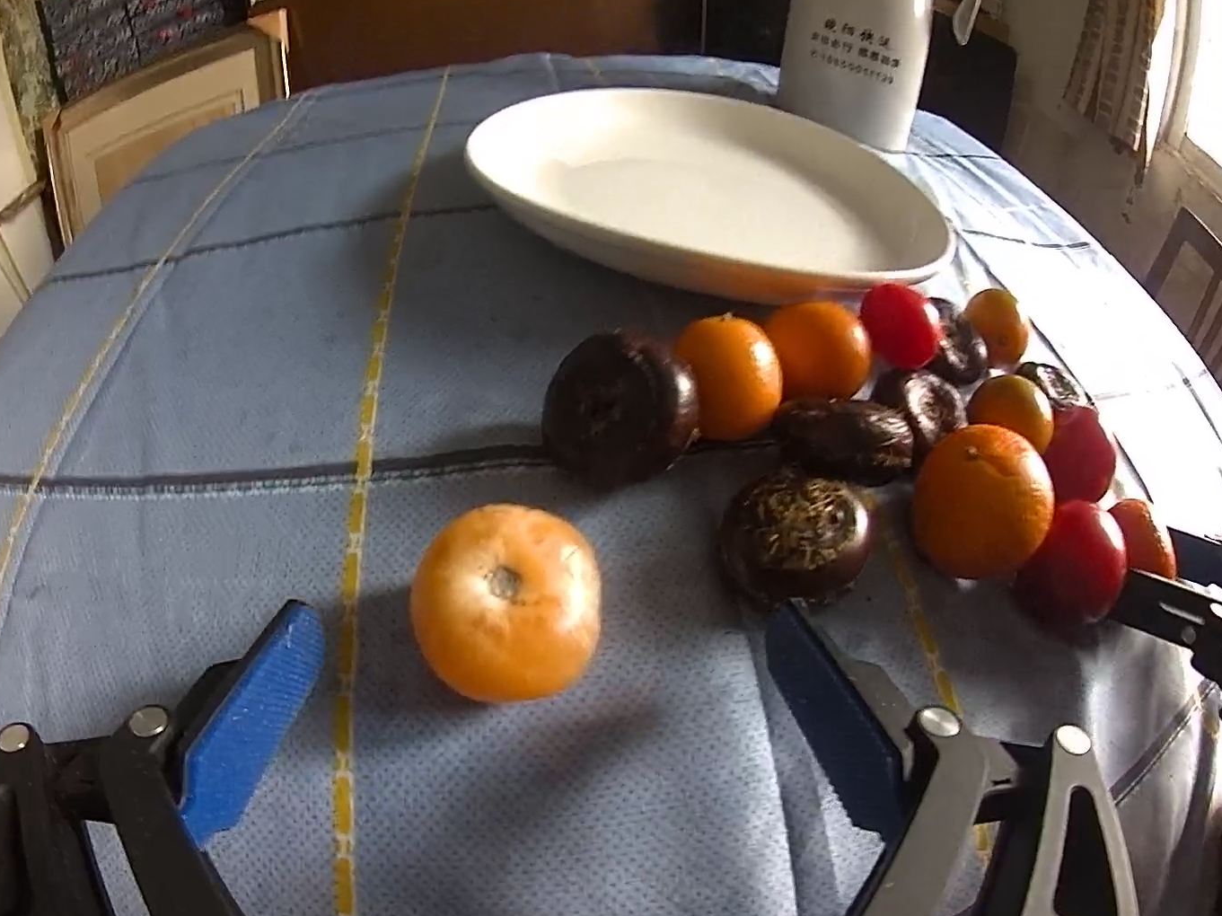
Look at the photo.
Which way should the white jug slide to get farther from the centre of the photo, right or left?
Right
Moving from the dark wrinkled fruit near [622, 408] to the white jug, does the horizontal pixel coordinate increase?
Yes
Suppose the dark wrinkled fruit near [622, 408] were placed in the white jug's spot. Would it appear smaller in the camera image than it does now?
Yes
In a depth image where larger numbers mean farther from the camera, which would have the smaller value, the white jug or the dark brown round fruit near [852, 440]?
The dark brown round fruit
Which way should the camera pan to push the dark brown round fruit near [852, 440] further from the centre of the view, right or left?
Left
